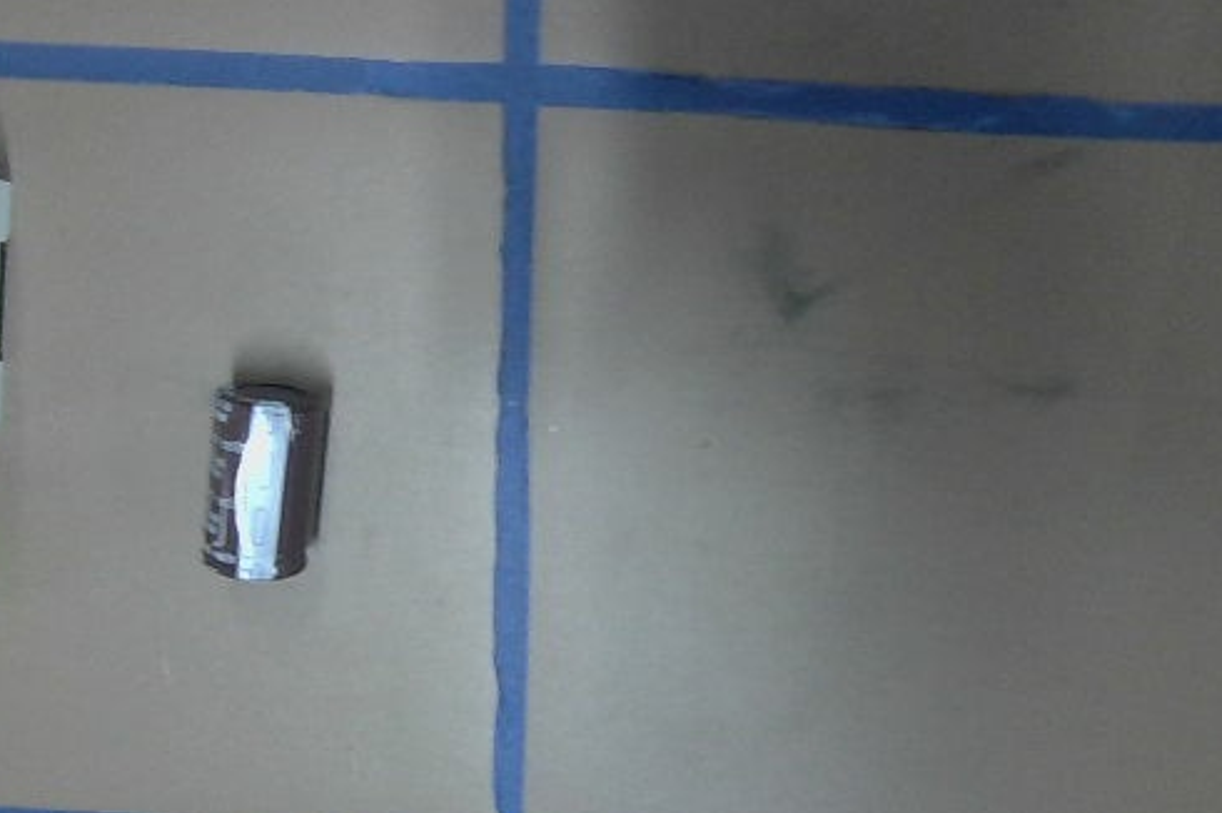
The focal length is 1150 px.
Edge to edge, the capacitor seen at (265, 470) spans 1.2 in.
Along its longest axis, the capacitor seen at (265, 470) measures 2.1 in.
The distance from the camera to the capacitor seen at (265, 470) is 12.5 in.
